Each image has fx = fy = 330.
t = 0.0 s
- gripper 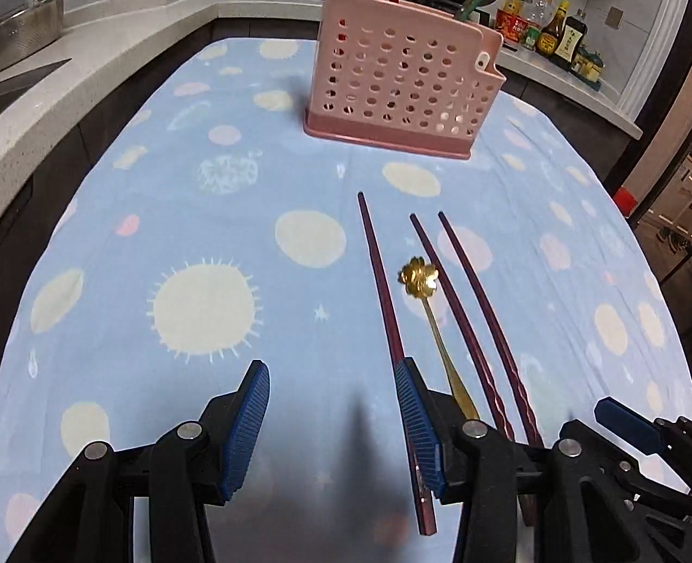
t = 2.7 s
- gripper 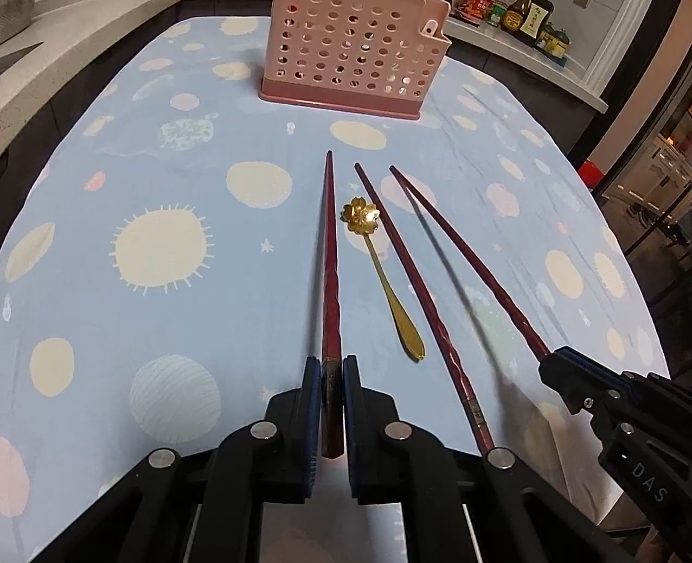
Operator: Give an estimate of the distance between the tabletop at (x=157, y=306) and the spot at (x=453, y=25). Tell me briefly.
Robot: Somewhere around 0.871 metres.
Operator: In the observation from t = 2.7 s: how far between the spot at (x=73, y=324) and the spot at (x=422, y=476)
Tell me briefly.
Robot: Best guess: 0.192 metres.
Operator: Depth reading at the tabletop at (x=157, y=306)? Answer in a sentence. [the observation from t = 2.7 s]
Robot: I'd say 0.166 metres.
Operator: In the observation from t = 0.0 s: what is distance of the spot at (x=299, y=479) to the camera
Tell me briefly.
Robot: Around 0.140 metres.
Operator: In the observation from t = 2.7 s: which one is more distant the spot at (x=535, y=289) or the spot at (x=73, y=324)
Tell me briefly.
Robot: the spot at (x=535, y=289)
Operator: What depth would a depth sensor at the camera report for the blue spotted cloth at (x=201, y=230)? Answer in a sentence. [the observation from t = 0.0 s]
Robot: It's roughly 0.209 metres from the lens.
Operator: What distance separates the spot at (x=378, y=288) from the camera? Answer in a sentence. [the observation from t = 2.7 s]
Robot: It's 0.210 metres away.
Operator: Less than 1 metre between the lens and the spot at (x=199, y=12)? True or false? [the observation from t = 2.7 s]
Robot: True
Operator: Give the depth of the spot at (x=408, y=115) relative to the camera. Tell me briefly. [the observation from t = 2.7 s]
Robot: Roughly 0.344 metres from the viewpoint.
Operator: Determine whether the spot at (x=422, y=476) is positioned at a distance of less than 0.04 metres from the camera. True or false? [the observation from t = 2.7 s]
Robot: False
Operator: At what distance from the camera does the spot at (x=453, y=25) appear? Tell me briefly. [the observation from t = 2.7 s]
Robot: 0.616 metres from the camera.
